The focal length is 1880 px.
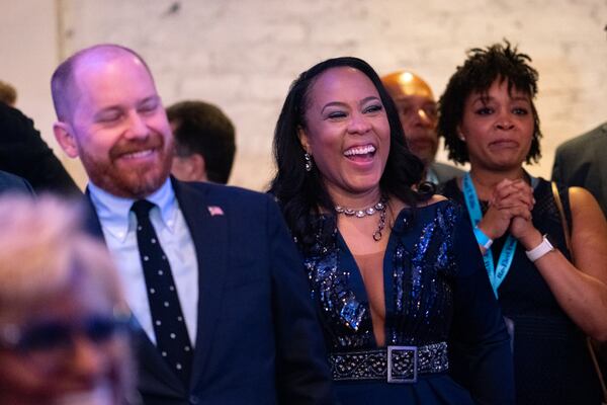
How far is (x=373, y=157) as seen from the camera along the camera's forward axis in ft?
17.5

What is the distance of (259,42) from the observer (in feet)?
33.1

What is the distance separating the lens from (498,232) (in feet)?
19.7

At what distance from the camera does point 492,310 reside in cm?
533

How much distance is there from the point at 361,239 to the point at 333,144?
293 mm

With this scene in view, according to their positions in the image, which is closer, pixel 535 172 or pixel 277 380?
pixel 277 380

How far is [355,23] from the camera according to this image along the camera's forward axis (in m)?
9.99

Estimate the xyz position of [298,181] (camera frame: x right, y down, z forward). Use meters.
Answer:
(-0.01, -0.06, 5.48)

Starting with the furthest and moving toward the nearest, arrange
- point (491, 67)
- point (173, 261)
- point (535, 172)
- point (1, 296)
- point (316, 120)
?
point (535, 172)
point (491, 67)
point (316, 120)
point (173, 261)
point (1, 296)

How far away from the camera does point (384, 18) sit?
9979mm

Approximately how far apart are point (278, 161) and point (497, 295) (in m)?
0.89

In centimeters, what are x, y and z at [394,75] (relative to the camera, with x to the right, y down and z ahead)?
(39, -55, 817)

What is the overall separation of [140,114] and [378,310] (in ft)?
4.15

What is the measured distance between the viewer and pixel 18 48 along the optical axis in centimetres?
1011

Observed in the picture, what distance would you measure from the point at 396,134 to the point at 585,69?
4.33 metres

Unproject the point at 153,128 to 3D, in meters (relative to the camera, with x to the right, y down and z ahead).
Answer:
(-0.32, -0.16, 3.94)

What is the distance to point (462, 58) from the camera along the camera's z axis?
9.91 metres

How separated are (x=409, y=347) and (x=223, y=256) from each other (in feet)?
3.87

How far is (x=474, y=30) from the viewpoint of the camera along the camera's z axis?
9.84 m

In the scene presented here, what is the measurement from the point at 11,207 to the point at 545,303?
4.21m

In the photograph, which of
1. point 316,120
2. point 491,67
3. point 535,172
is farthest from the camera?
point 535,172
